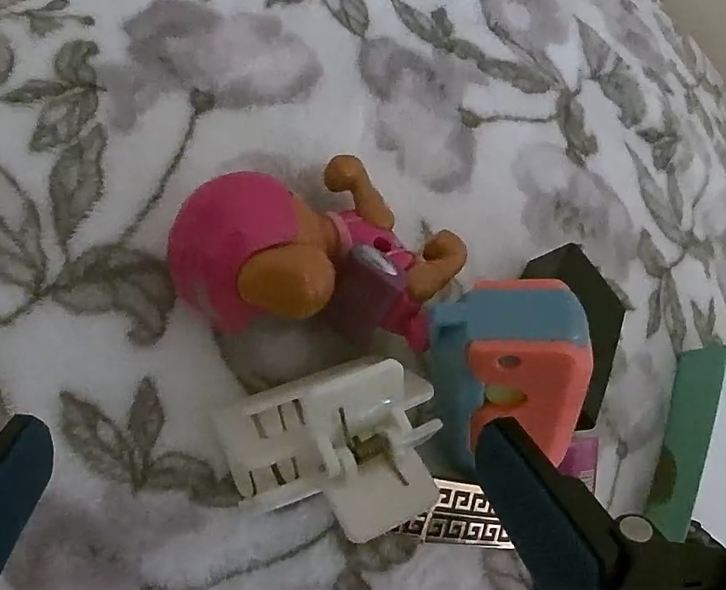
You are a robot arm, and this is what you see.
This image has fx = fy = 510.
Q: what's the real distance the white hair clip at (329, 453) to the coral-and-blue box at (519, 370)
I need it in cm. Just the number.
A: 4.7
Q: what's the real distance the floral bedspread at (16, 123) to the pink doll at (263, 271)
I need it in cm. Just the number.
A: 9.4
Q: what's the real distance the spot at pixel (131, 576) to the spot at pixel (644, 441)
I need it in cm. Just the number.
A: 21.5
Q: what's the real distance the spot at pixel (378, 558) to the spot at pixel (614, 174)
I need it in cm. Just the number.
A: 20.0
